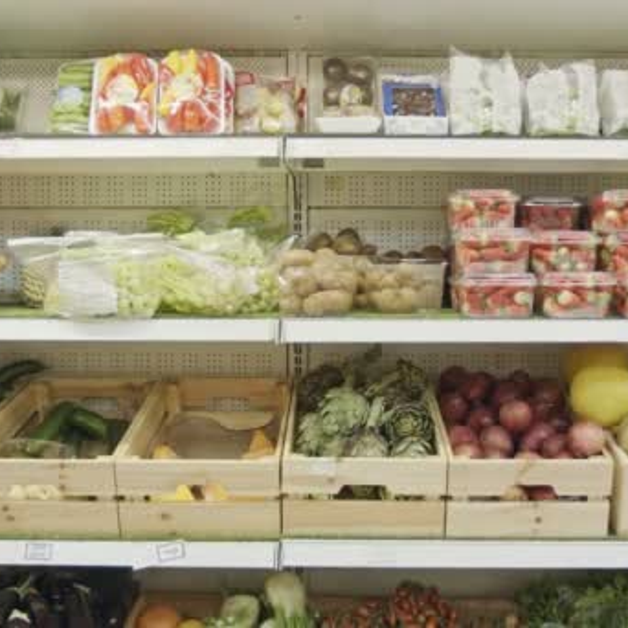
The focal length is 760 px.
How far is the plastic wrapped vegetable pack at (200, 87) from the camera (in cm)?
178.1
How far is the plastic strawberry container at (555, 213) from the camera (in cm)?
181.6
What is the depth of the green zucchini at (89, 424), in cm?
198.8
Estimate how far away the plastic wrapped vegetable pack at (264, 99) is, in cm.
190.4
